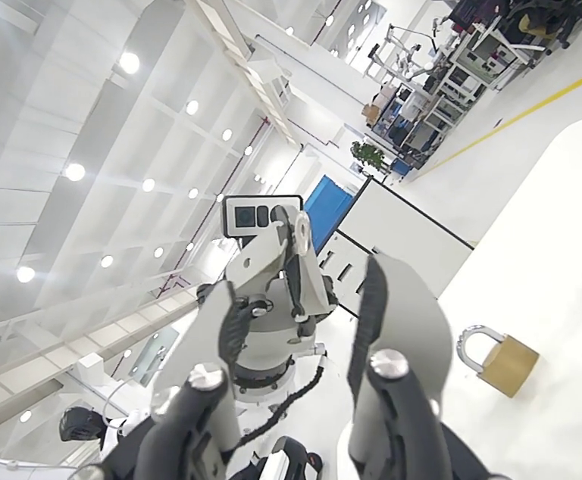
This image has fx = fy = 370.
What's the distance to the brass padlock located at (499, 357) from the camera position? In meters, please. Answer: 0.293m
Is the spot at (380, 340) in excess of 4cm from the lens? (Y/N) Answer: Y
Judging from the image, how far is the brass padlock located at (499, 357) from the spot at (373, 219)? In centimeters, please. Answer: 194.6cm
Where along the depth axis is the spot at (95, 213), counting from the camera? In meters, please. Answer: 4.252m
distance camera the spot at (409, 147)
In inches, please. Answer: 220.5in
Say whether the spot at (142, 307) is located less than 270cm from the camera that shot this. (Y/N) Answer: N
